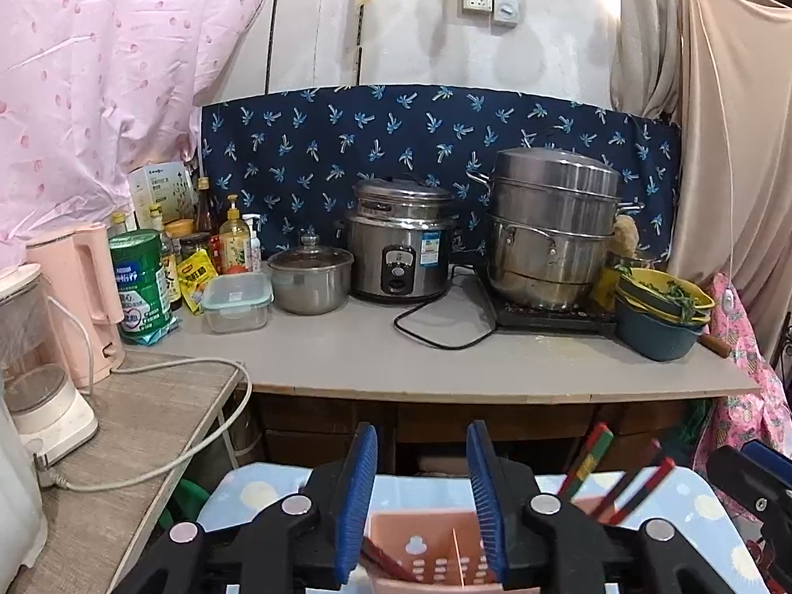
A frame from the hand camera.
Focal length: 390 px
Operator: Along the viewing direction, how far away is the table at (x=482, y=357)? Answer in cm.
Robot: It's about 67.5 centimetres away.
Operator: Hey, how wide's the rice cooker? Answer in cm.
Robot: I'd estimate 22.9 centimetres.
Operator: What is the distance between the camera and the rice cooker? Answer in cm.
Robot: 78.2 centimetres.
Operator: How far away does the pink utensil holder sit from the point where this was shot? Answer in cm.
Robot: It's roughly 19.4 centimetres from the lens.
